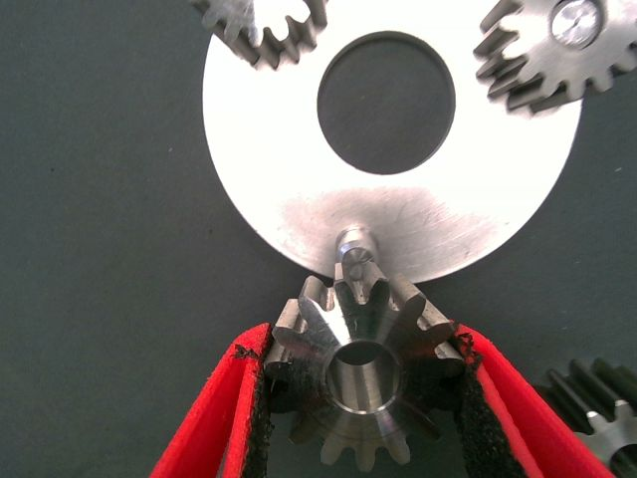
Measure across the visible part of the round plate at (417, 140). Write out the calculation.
Real size: about 13.2 cm
Opposite edges: (208, 140), (572, 140)
Apparent size = 572 - 208 = 364 px
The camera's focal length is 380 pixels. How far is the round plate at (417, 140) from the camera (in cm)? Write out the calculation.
Depth = focal length * real size / apparent size = 380 * 13.2 / 364 = 13.8 cm
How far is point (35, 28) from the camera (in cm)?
14.9
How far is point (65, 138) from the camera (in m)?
0.156
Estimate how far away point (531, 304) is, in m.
0.157
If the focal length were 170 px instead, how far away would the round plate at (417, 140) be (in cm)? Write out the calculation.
Depth = focal length * real size / apparent size = 170 * 13.2 / 364 = 6.2 cm
